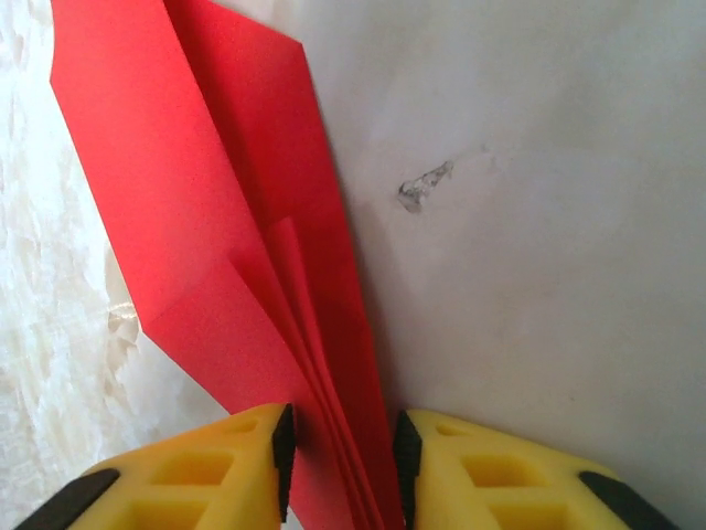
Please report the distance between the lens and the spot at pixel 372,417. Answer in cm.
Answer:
about 9.0 centimetres
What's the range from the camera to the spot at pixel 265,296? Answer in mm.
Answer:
about 102 millimetres
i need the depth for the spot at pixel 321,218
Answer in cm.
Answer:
about 9.1 centimetres
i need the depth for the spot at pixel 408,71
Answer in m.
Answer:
about 0.078 metres
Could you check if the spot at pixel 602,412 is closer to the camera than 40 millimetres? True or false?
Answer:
false
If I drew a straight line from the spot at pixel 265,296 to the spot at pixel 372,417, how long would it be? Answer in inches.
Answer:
about 1.4 inches
